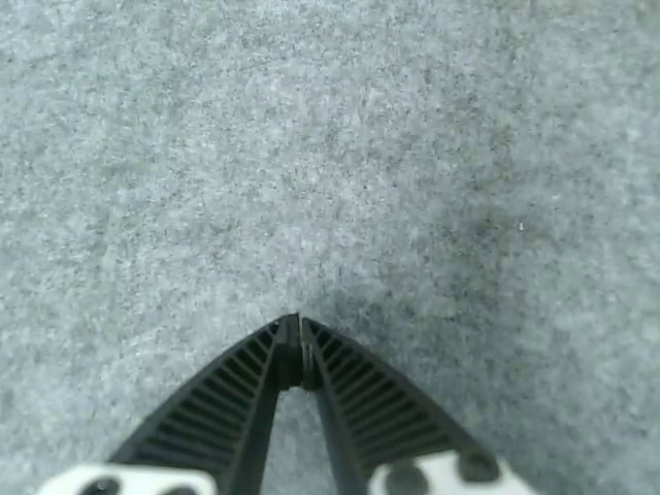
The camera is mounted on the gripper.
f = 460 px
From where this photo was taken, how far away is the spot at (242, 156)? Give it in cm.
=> 17.5 cm.
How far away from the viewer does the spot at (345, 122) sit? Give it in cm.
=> 17.8 cm.
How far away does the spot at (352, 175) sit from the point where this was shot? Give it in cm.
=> 17.2 cm.
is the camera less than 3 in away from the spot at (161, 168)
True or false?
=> False.
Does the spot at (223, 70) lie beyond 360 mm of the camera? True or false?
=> False.
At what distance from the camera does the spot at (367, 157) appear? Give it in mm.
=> 174 mm.
